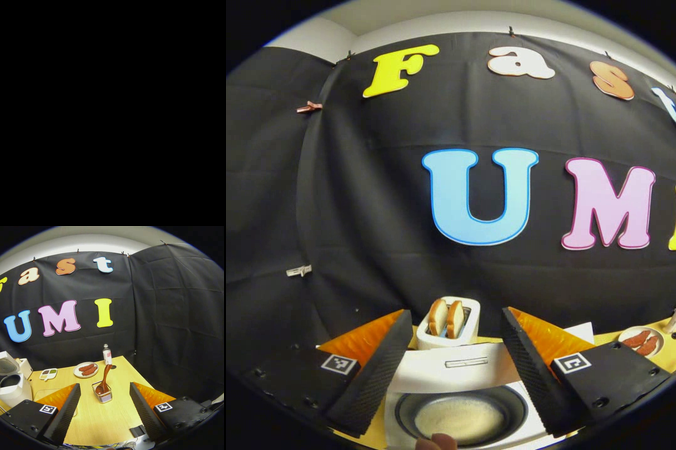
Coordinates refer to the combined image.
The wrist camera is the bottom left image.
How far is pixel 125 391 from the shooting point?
1.569 feet

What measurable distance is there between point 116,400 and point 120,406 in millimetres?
55

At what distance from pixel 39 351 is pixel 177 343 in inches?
48.75

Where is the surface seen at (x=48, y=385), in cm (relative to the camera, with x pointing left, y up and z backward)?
(45.5, -38.9, -53.5)

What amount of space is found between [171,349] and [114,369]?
0.52 metres

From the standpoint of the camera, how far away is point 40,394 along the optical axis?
1.393 feet

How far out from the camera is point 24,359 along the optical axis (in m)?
0.63

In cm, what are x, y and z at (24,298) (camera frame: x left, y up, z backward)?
(81.5, 44.6, -58.8)

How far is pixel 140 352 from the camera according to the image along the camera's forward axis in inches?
41.55

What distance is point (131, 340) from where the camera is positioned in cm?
109.1

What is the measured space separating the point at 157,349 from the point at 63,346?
0.88 meters

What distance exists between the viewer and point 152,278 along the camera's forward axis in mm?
731

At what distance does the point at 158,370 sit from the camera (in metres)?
0.87

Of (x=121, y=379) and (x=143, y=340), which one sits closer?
(x=121, y=379)

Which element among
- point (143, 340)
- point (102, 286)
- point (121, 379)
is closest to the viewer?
point (121, 379)

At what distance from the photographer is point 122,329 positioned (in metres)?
1.02

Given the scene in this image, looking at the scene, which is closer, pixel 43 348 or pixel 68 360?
pixel 43 348
